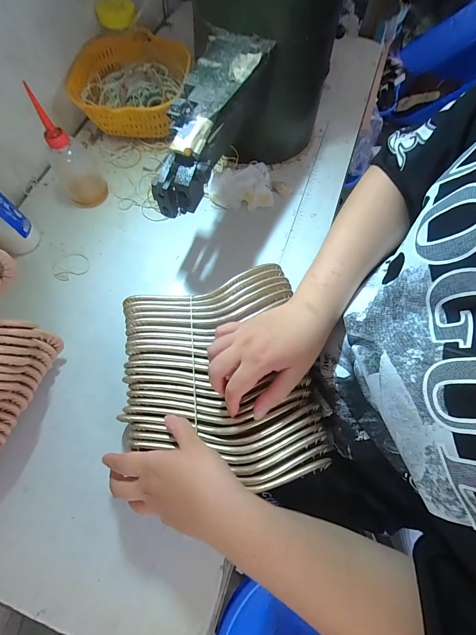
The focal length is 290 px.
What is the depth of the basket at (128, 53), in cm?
54.7
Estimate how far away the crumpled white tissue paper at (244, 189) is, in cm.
51.7
